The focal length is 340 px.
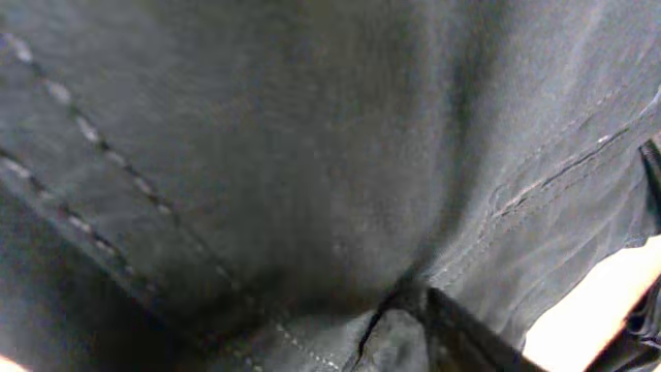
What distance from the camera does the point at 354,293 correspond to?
0.110m

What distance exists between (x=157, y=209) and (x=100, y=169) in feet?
0.042

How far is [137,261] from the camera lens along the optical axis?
6.9 cm

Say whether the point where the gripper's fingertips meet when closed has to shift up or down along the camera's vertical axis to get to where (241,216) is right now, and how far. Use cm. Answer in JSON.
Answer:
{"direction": "up", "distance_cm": 2.7}

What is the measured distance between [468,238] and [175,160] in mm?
119

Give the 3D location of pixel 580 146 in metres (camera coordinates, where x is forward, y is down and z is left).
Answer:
(0.175, -0.021, -0.132)

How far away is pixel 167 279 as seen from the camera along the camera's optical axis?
0.073 m

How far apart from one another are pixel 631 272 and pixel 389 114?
0.350 meters

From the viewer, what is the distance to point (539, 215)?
18.5cm

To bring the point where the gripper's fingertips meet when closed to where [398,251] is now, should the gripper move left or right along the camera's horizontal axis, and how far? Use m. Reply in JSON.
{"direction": "right", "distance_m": 0.024}

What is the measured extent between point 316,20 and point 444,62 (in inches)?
1.75

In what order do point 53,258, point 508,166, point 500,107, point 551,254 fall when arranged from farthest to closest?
point 551,254 > point 508,166 > point 500,107 > point 53,258

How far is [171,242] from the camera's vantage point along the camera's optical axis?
7.2cm

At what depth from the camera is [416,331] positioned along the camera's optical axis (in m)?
0.113

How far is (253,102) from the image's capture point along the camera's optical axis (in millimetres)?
72

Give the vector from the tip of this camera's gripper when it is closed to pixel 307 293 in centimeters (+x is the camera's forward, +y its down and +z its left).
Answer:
(0.2, -0.3, 0.6)

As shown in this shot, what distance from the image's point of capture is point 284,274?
9.0cm

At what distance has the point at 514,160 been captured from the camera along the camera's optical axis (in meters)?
0.144

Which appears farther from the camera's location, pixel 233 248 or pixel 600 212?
pixel 600 212

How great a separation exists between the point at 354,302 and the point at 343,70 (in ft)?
0.239

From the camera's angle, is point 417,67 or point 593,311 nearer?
point 417,67

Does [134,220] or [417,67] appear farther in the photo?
[417,67]

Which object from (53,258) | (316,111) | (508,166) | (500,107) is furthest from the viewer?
(508,166)

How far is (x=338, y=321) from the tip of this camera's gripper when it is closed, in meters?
0.018

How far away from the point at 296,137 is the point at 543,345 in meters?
0.310

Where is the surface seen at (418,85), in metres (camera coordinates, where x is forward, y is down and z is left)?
(0.094, -0.029, -0.025)

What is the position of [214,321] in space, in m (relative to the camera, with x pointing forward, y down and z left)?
(0.077, 0.031, 0.027)
